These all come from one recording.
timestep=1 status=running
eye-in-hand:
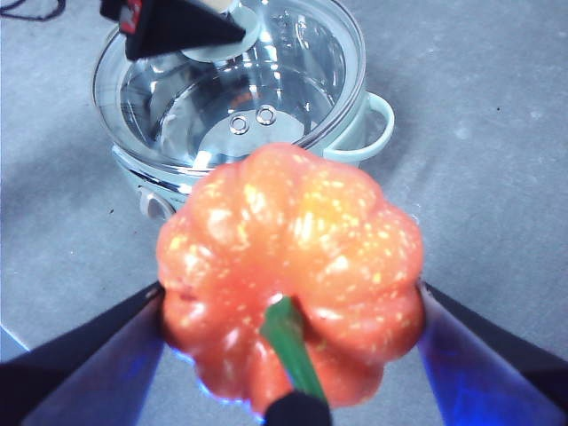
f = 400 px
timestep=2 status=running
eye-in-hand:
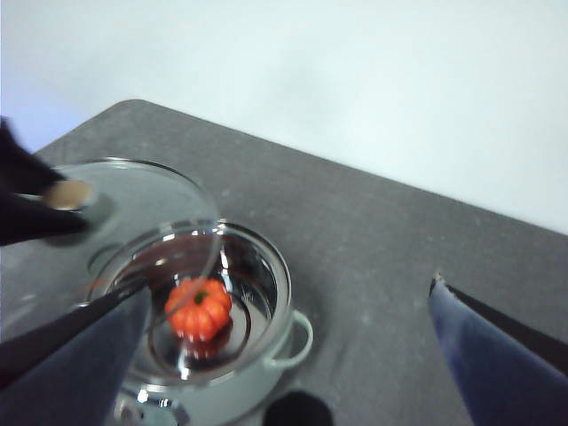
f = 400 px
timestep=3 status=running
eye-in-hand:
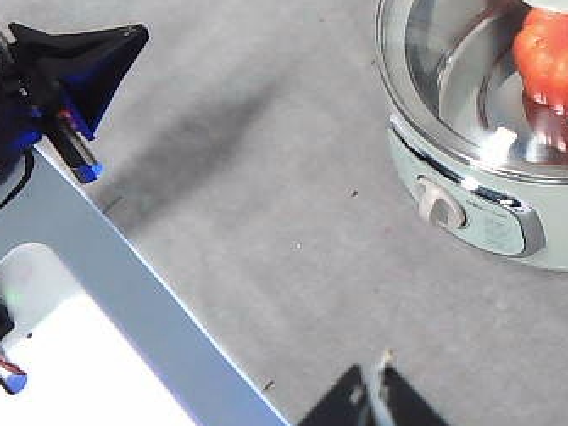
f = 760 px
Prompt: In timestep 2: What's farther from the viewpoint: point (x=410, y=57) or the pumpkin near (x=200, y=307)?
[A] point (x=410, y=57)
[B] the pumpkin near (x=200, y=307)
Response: [A]

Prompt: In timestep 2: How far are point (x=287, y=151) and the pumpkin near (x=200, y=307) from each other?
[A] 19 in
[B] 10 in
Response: [A]

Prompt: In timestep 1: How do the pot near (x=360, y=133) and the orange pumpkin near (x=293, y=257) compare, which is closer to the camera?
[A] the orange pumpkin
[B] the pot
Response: [A]

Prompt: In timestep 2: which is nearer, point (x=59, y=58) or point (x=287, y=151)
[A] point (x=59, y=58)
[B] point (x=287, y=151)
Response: [B]

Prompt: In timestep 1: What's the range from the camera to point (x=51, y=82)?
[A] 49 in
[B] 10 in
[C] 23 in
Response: [C]

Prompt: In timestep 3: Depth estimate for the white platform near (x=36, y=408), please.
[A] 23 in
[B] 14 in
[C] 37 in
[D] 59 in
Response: [A]

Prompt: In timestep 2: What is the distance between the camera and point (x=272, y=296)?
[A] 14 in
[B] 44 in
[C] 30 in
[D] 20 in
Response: [D]

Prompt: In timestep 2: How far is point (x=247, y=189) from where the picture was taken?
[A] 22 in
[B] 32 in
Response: [B]

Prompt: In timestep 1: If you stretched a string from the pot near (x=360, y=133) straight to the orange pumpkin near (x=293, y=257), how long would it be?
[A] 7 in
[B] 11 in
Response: [B]

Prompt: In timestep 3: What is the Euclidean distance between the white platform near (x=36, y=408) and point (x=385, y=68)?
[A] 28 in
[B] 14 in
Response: [B]

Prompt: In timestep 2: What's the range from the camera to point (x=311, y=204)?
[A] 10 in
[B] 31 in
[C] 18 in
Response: [B]

